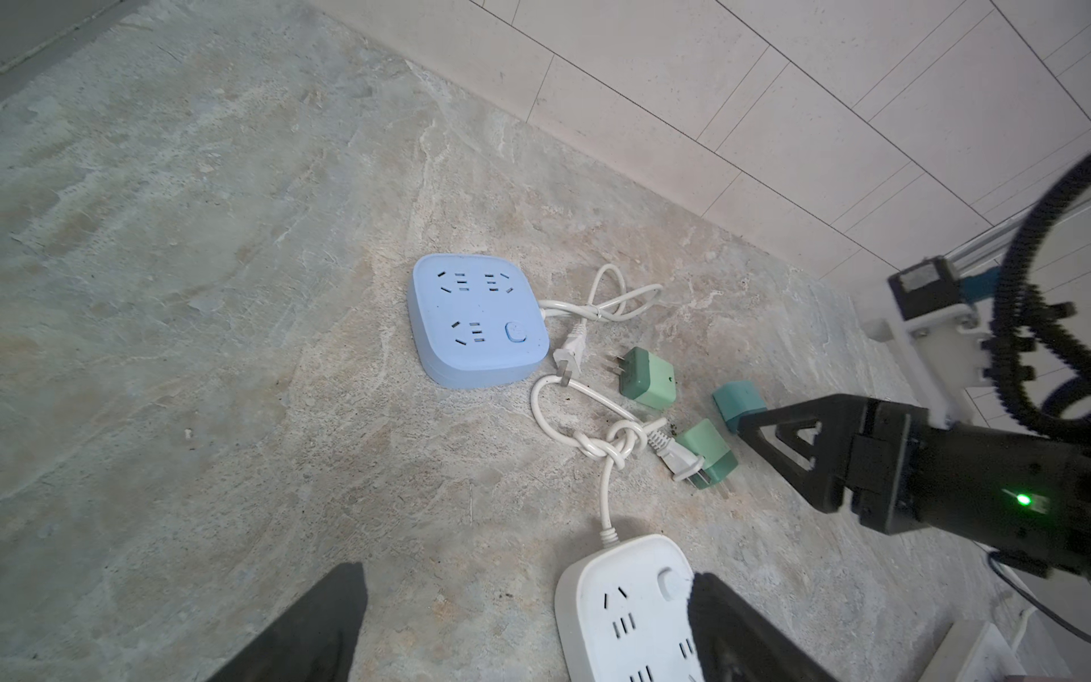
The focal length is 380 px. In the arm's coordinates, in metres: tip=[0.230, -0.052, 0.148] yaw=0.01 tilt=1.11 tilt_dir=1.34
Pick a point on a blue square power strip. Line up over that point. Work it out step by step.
Blue square power strip: pixel (475, 316)
Spot straight below the gripper: (407, 614)
Gap right in the image ≈ 0.014 m
Gap up in the image ≈ 0.171 m
Image right, in the arm's axes = (cos(yaw), sin(yaw)) = (cos(0.01), sin(0.01)) = (1.000, 0.010)
Image up, in the arm's axes = (-sin(yaw), cos(yaw)) = (-0.010, 1.000)
Move = gap right × image right + gap up × image up = 0.014 × (1.000, 0.010) + 0.171 × (-0.010, 1.000) = (0.012, 0.171) m
Goal = tip + move = (0.230, -0.052) + (0.012, 0.171) = (0.242, 0.119) m
Distance to move = √(0.012² + 0.171²) = 0.171 m
Lined up to begin with (within 0.02 m)? 0.171 ≥ 0.02, so no
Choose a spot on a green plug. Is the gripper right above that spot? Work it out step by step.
Green plug: pixel (645, 379)
Spot straight below the gripper: (407, 614)
Gap right in the image ≈ 0.174 m
Gap up in the image ≈ 0.163 m
Image right, in the arm's axes = (cos(yaw), sin(yaw)) = (cos(0.01), sin(0.01)) = (1.000, 0.010)
Image up, in the arm's axes = (-sin(yaw), cos(yaw)) = (-0.010, 1.000)
Move = gap right × image right + gap up × image up = 0.174 × (1.000, 0.010) + 0.163 × (-0.010, 1.000) = (0.172, 0.165) m
Goal = tip + move = (0.230, -0.052) + (0.172, 0.165) = (0.402, 0.113) m
Distance to move = √(0.172² + 0.165²) = 0.238 m
Lined up (within 0.02 m)? 0.238 ≥ 0.02, so no
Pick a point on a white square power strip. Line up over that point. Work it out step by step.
White square power strip: pixel (623, 590)
Spot straight below the gripper: (407, 614)
Gap right in the image ≈ 0.120 m
Gap up in the image ≈ 0.011 m
Image right, in the arm's axes = (cos(yaw), sin(yaw)) = (cos(0.01), sin(0.01)) = (1.000, 0.010)
Image up, in the arm's axes = (-sin(yaw), cos(yaw)) = (-0.010, 1.000)
Move = gap right × image right + gap up × image up = 0.120 × (1.000, 0.010) + 0.011 × (-0.010, 1.000) = (0.120, 0.012) m
Goal = tip + move = (0.230, -0.052) + (0.120, 0.012) = (0.350, -0.040) m
Distance to move = √(0.120² + 0.012²) = 0.121 m
Lined up to begin with (within 0.02 m)? 0.121 ≥ 0.02, so no
